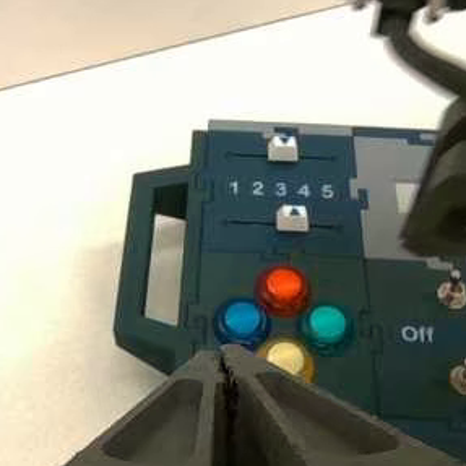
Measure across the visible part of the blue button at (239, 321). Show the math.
True size ≈ 2.9 cm
Edges: (217, 317), (268, 326)
Size in pixels = √((268 − 217)² + (326 − 317)²) = 52 px
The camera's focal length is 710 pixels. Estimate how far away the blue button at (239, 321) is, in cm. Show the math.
Distance = focal length × true size / size in pixels = 710 × 2.9 / 52 = 39.6 cm
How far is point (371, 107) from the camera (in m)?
0.611
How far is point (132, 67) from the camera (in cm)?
64.2
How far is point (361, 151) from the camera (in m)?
0.471
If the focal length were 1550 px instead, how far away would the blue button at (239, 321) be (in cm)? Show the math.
Distance = focal length × true size / size in pixels = 1550 × 2.9 / 52 = 86.4 cm
